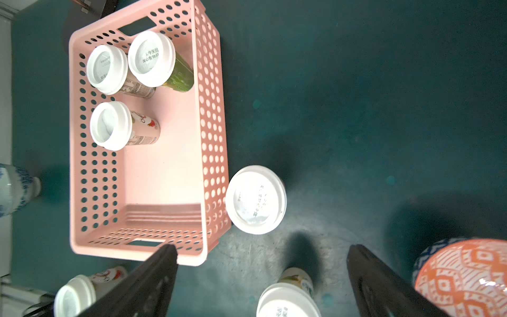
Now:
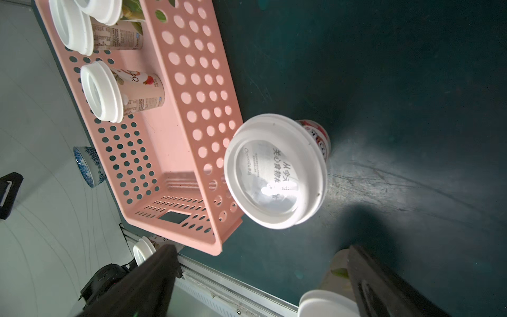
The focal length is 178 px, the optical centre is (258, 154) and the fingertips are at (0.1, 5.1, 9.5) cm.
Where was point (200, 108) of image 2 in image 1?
[209, 154]
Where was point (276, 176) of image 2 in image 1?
[258, 201]
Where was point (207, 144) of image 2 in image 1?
[209, 178]
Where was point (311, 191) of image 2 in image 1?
[279, 209]
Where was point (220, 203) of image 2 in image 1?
[215, 218]
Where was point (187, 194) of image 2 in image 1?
[149, 226]
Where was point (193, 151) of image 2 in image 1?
[202, 182]
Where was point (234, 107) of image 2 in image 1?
[225, 158]
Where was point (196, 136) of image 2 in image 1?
[205, 171]
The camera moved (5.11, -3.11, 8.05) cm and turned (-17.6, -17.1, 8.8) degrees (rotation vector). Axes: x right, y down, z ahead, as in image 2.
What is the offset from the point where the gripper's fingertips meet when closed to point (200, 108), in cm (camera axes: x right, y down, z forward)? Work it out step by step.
In image 1: (209, 154)
Lens distortion: small
With the camera's turn undone = (209, 154) rotated by (17.6, 17.1, -8.8) degrees = (259, 102)
Disparity in x = 259 - 200 = 59 px
Pixels from centre = 259 - 258 = 1 px
Depth = (focal length · move right - pixels from centre · move ahead) / disparity = (178 · 5.11 - 1 · 8.05) / 59 = (909.58 - 8.05) / 59 = 901.53 / 59 = 15.3 cm
Right of the camera ≈ -5.0 cm
Down from the camera ≈ -3.7 cm
Offset = (right, down, depth) - fingertips = (-5.0, -3.7, 15.3) - (0.1, 5.1, 9.5) = (-5.1, -8.8, 5.8) cm
Between the fingers? no
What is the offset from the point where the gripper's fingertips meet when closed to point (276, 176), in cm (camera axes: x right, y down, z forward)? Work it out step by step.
In image 1: (258, 201)
Lens distortion: small
With the camera's turn undone = (258, 201) rotated by (17.6, 17.1, -8.8) degrees = (315, 141)
Disparity in x = 315 - 276 = 39 px
Pixels from centre = 315 - 258 = 57 px
Depth = (focal length · move right - pixels from centre · move ahead) / disparity = (178 · 5.11 - 57 · 8.05) / 39 = (909.58 - 458.85) / 39 = 450.73 / 39 = 11.6 cm
Right of the camera ≈ 1.1 cm
Down from the camera ≈ 1.3 cm
Offset = (right, down, depth) - fingertips = (1.1, 1.3, 11.6) - (0.1, 5.1, 9.5) = (1.0, -3.8, 2.1) cm
Between the fingers? no
